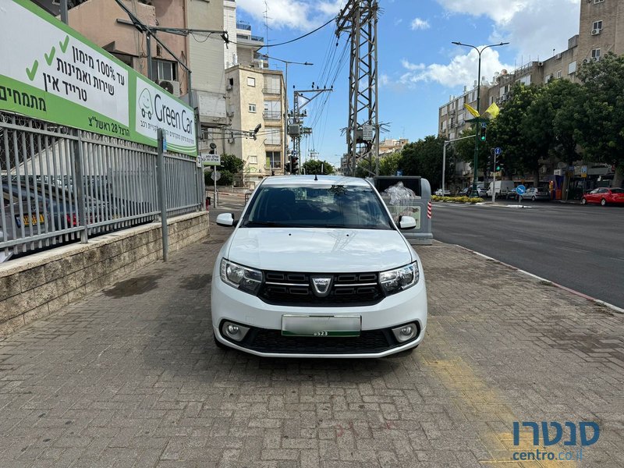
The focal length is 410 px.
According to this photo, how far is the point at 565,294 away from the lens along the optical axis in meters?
6.00

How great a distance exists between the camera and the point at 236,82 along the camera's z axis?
5269cm

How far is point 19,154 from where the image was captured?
14.8 feet

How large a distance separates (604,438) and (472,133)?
179 feet

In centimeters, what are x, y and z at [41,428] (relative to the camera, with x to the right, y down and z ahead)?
(-174, 125, 266)

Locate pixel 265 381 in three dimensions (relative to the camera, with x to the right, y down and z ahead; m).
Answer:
(-0.37, 1.17, 3.28)

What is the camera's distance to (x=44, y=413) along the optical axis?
2.83 meters

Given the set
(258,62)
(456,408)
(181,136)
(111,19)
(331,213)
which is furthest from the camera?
(258,62)

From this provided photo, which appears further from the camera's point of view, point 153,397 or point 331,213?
point 331,213

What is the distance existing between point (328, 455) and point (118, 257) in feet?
17.3

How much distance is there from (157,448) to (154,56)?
2242 cm

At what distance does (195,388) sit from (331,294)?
1.27m

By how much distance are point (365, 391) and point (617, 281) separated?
607 centimetres

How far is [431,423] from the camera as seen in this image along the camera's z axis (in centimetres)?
276

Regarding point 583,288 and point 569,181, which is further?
point 569,181

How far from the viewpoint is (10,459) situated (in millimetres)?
2355

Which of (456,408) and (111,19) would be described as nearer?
(456,408)

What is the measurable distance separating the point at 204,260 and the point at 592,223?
1618cm

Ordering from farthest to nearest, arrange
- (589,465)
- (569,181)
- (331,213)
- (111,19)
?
(569,181) → (111,19) → (331,213) → (589,465)

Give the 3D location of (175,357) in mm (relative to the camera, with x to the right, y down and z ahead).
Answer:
(-1227, 1109, 3713)

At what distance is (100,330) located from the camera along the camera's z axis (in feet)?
14.4

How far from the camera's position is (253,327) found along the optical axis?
3123 millimetres

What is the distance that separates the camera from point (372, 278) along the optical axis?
3.20 metres
